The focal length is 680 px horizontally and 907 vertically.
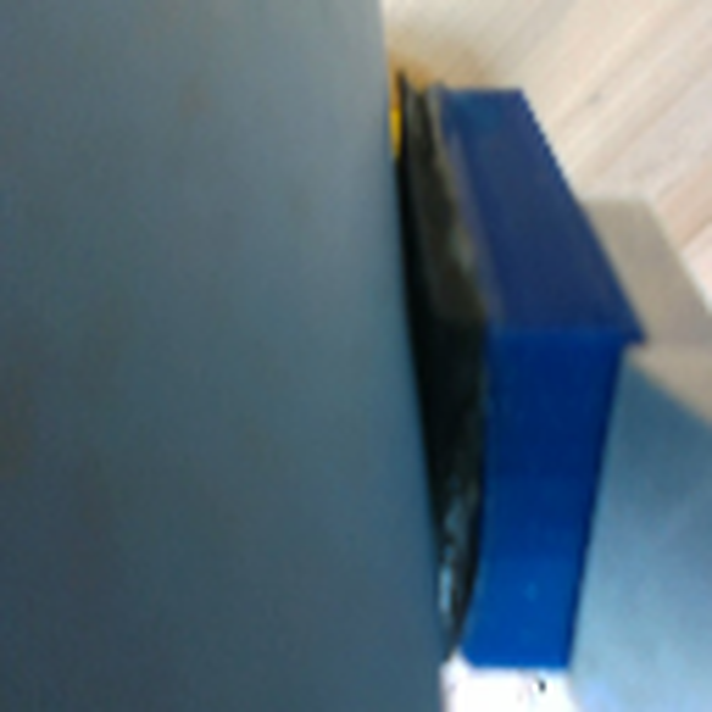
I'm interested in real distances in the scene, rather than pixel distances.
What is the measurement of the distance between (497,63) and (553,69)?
0.03 meters

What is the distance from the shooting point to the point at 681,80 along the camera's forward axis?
32.3 centimetres

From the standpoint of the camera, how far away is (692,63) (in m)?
0.32

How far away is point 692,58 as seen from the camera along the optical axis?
0.32 meters

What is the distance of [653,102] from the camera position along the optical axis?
32.8cm

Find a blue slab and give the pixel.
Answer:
(542, 392)

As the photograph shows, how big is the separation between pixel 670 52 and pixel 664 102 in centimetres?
1.9

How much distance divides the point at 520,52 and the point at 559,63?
21 mm

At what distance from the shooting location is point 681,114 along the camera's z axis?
1.089 feet

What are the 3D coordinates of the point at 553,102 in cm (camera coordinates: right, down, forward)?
(9.0, -8.6, 31.7)

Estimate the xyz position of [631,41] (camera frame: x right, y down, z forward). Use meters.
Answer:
(0.123, -0.105, 0.311)

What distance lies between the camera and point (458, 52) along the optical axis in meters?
0.30

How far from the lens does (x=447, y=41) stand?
0.977ft

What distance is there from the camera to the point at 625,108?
32.8cm
